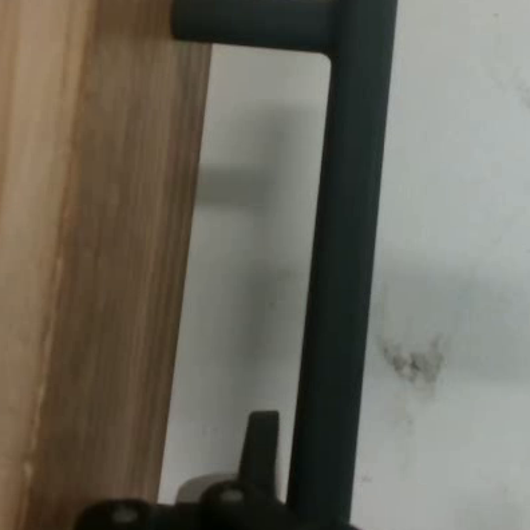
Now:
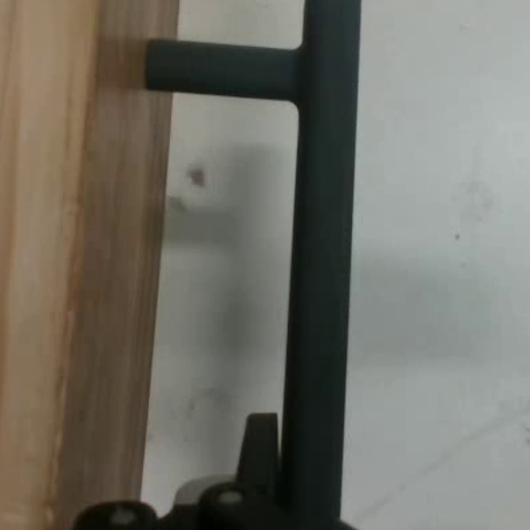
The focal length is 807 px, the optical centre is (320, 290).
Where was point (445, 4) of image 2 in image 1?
out of view
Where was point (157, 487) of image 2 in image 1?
out of view
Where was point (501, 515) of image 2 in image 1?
out of view
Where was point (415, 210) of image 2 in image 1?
out of view
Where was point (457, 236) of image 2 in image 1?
out of view
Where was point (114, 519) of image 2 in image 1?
on the gripper
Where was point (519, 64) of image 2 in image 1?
out of view
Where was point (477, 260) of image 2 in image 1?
out of view
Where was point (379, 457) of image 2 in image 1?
out of view
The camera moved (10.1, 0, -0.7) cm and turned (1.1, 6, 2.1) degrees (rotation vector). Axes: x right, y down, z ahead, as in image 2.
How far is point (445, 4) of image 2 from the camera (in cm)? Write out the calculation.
Same point in image 1: out of view, so can't triangulate
Depth ~ 29.6 cm
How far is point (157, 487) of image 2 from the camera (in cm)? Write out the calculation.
Same point in image 1: out of view, so can't triangulate
Depth ~ 26.1 cm
